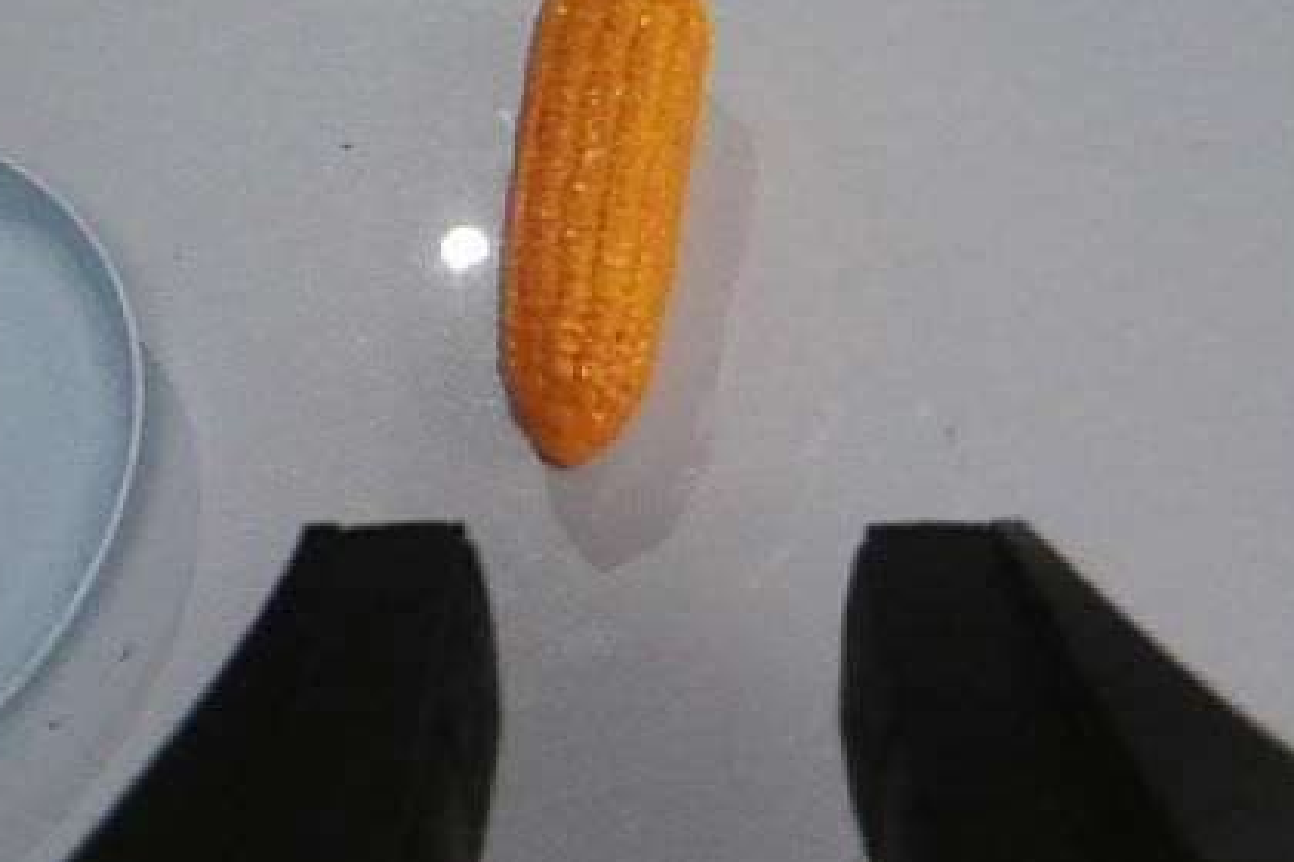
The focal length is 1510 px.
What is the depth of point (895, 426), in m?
0.366
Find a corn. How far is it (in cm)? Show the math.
Location: (611, 115)
Edges: (509, 199), (679, 225)
Size in pixels = sqrt((679 - 509)^2 + (225 - 199)^2) = 172 px
Actual size: about 4.2 cm
Depth = focal length * actual size / size in pixels = 1510 * 4.2 / 172 = 36.9 cm
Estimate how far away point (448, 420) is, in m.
0.380
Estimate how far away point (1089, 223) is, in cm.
38.9
